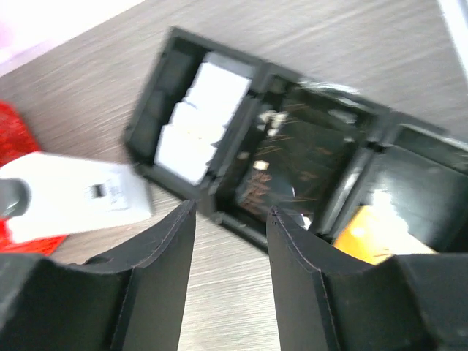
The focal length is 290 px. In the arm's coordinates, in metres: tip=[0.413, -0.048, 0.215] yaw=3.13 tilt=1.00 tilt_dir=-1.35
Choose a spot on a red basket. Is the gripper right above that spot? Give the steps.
Red basket: pixel (18, 142)
Where the gripper would land: (288, 205)
Error right in the image ≈ -0.403 m
Error up in the image ≈ 0.089 m
Image right, in the arm's axes = (cos(yaw), sin(yaw)) = (cos(3.13), sin(3.13)) = (-1.000, 0.012)
Image up, in the arm's axes = (-sin(yaw), cos(yaw)) = (-0.012, -1.000)
Move = error right * image right + error up * image up = -0.403 * (-1.000, 0.012) + 0.089 * (-0.012, -1.000) = (0.402, -0.094) m
Target = tip + move = (0.413, -0.048) + (0.402, -0.094) = (0.815, -0.142) m
Distance to move = sqrt(0.402^2 + (-0.094)^2) = 0.413 m
Lined up (within 0.02 m)? 0.413 >= 0.02, so no
